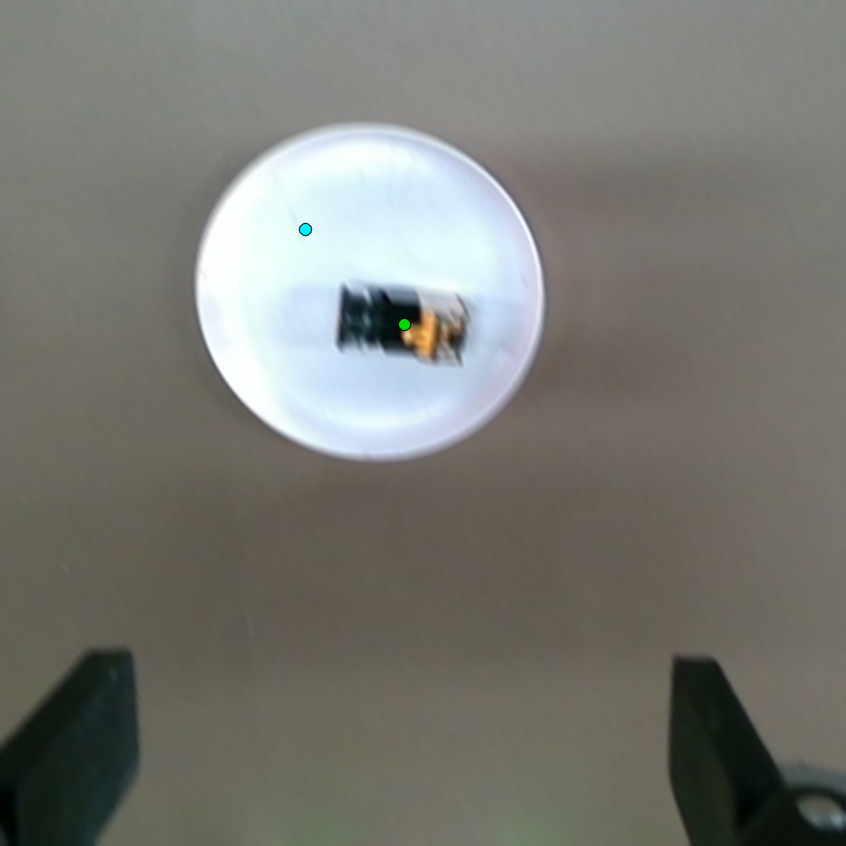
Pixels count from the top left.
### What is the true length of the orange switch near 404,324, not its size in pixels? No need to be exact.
about 0.07 m

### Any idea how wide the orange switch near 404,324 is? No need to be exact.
about 0.04 m

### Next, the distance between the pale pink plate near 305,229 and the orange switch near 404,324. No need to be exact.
about 0.08 m

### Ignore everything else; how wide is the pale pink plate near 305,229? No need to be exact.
about 0.19 m

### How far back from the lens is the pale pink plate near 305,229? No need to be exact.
about 0.49 m

